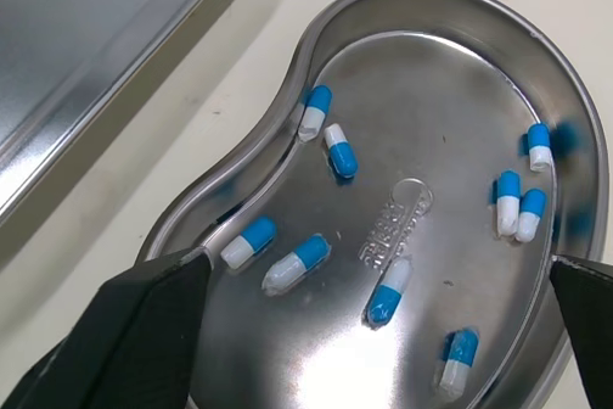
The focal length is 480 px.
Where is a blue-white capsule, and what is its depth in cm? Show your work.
Location: (287, 270)
Edges: (264, 290), (325, 241)
Span in pixels = sqrt((325 - 264)^2 + (290 - 241)^2) = 78 px
Physical span ≈ 2.5 cm
Distance = focal length * physical span / span in pixels = 480 * 2.5 / 78 = 15.4 cm
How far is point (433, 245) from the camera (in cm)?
16.2
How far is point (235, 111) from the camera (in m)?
0.167
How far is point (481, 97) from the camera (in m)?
0.183
